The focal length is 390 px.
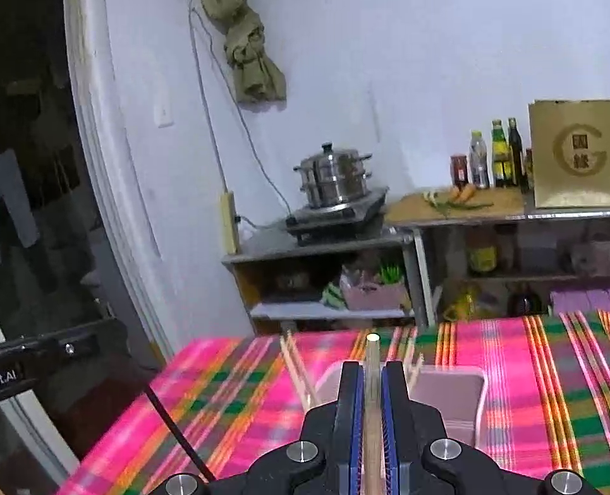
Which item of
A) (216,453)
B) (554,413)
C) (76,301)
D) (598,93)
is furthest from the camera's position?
(76,301)

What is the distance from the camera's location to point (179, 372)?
2.267ft

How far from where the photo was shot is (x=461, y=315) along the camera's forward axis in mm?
1380

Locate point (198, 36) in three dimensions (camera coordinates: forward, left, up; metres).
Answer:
(1.377, 0.460, 0.852)

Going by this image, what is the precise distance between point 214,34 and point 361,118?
29.58 inches

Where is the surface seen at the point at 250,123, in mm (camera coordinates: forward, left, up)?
(1739, 264, 575)

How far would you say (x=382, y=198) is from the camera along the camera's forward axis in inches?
57.19

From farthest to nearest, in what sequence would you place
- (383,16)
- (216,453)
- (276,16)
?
(276,16), (383,16), (216,453)

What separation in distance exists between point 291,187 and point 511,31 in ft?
3.889

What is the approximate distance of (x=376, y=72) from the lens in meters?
1.470

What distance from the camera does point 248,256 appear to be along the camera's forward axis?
1.439 meters

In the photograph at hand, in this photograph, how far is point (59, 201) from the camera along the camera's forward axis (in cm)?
271.6

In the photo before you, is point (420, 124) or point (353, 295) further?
point (420, 124)

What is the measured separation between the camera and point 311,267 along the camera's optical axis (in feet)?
5.091

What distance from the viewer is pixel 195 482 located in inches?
2.64

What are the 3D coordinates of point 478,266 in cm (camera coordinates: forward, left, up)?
(140.7, -67.3, -7.0)

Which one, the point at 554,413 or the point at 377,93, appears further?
the point at 377,93

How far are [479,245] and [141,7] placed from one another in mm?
1568

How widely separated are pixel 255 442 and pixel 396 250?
91.2 cm

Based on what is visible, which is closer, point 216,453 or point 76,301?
point 216,453

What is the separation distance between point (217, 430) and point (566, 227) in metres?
1.365

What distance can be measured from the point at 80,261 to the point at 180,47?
229.7 centimetres

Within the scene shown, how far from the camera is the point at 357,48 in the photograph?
4.816 feet
